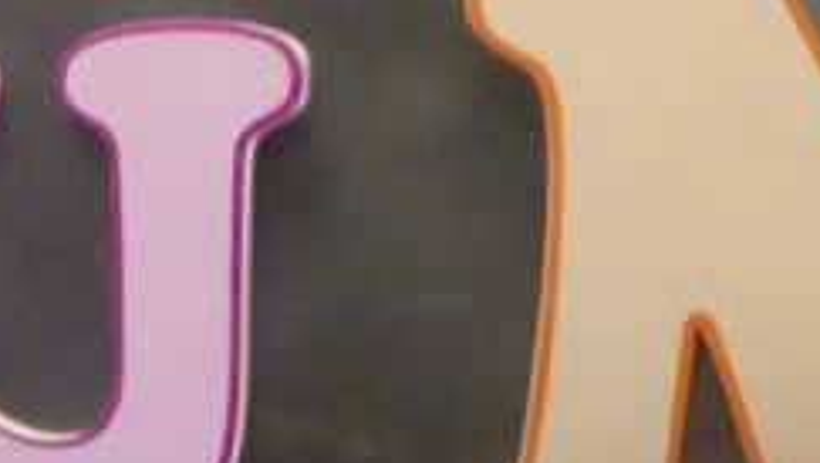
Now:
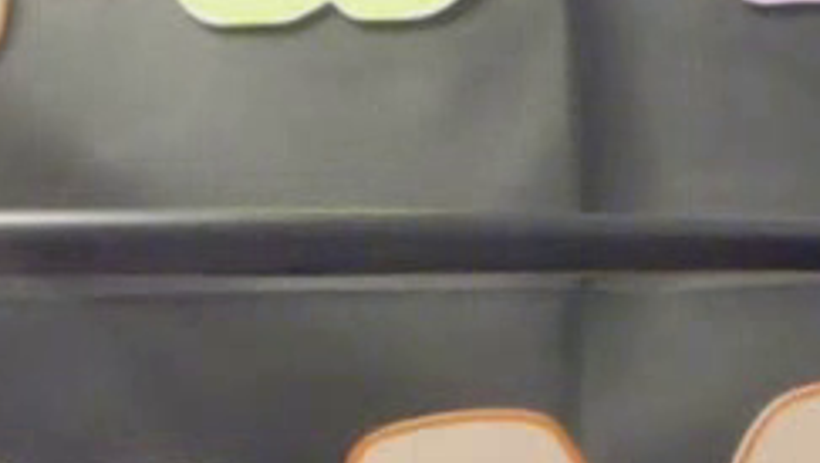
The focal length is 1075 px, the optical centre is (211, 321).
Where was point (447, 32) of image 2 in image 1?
out of view
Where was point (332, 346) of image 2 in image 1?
out of view
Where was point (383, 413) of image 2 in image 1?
out of view
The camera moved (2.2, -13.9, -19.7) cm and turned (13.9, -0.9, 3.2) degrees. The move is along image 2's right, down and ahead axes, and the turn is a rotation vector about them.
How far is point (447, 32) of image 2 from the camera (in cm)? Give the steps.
In image 1: out of view, so can't triangulate
Estimated depth ≈ 69.8 cm
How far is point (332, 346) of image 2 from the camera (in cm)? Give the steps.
In image 1: out of view, so can't triangulate
Estimated depth ≈ 66.4 cm
